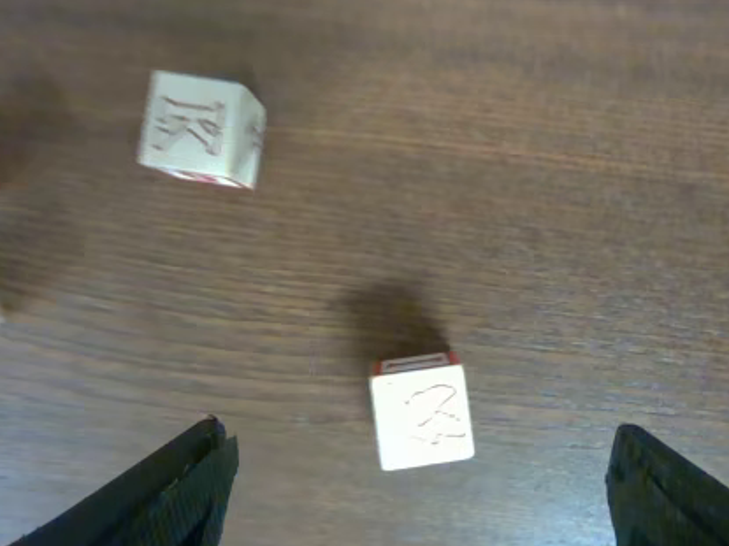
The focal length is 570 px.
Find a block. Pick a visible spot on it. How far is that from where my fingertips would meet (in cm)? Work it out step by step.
Where the fingertips would meet: at (415, 453), depth ≈ 9.5 cm
Block: at (418, 394), depth ≈ 18.1 cm
Ahead = object depth − fingertip depth = 18.1 − 9.5 = 8.6 cm
Right of the fingertips ≈ 0.1 cm
Down from the fingertips ≈ 1.3 cm
Distance = √(ahead² + right² + down²) = √(8.6² + 0.1² + 1.3²) = 8.7 cm
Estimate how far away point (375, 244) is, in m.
0.213
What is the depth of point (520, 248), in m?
0.215
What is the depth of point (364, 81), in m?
0.215
